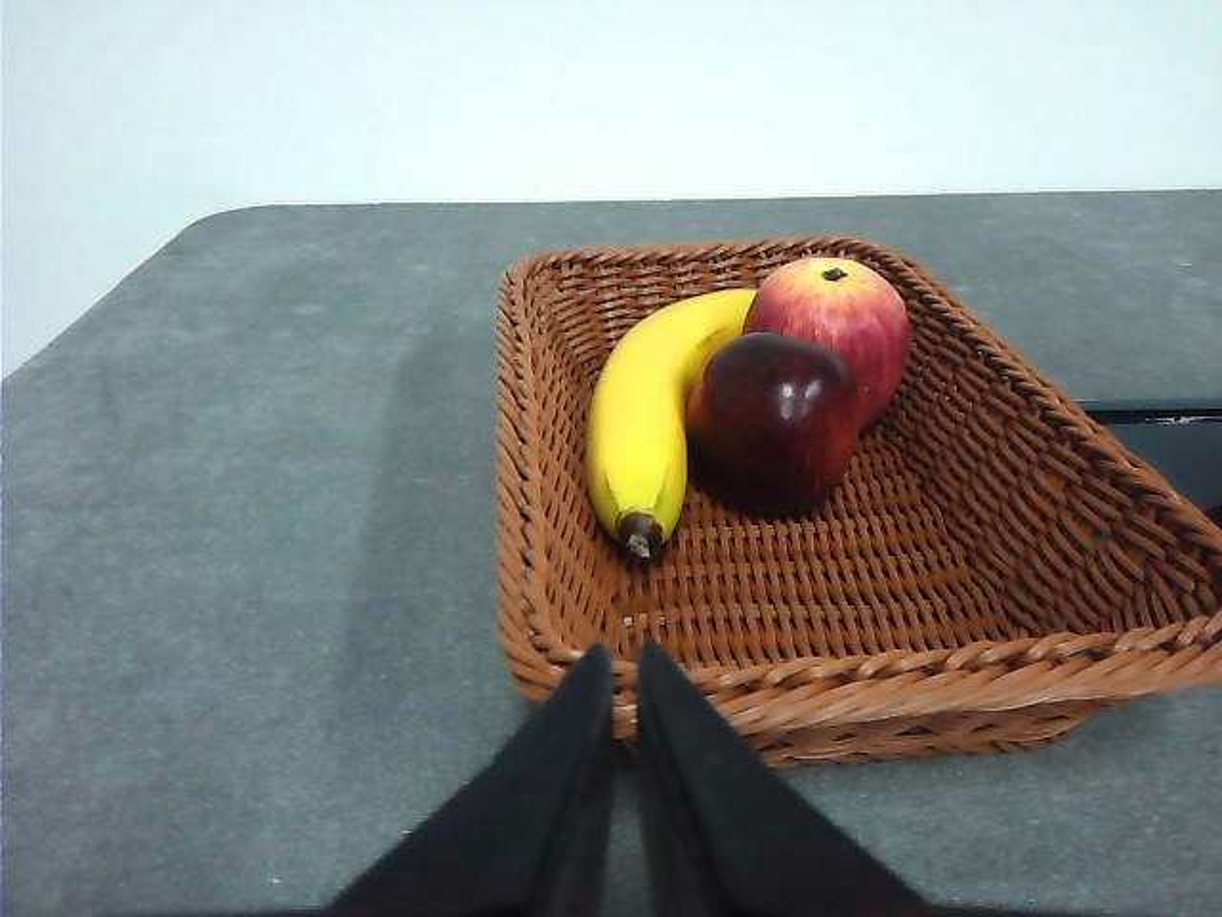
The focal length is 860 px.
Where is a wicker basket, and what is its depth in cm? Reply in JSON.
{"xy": [1003, 577], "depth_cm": 29.0}
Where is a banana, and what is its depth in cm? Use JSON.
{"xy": [634, 434], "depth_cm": 30.6}
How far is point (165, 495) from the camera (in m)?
0.361
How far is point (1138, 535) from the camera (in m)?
0.249
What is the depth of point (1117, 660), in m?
0.199
